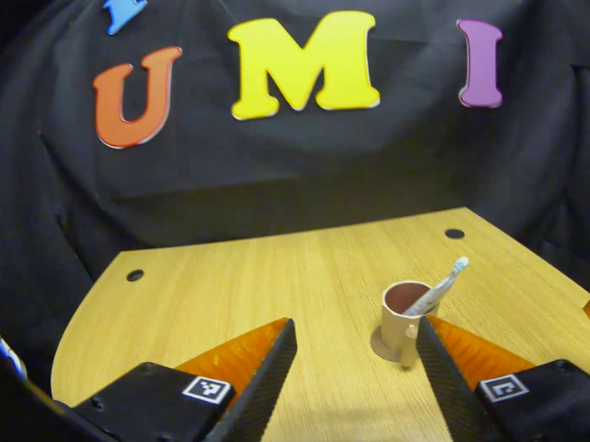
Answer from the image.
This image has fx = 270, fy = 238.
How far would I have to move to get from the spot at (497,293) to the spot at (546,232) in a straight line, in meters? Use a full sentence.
In the real scene, the spot at (497,293) and the spot at (546,232) are separated by 0.476 m, point to point.
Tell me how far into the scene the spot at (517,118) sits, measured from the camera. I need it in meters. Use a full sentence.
The distance from the camera to the spot at (517,118) is 0.455 m.
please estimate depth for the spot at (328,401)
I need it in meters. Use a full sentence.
The distance from the camera to the spot at (328,401) comes out to 0.271 m.
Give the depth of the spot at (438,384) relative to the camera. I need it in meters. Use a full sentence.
The range from the camera to the spot at (438,384) is 0.077 m.
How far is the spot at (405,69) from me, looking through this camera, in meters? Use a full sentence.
In camera coordinates, the spot at (405,69) has a depth of 0.429 m.
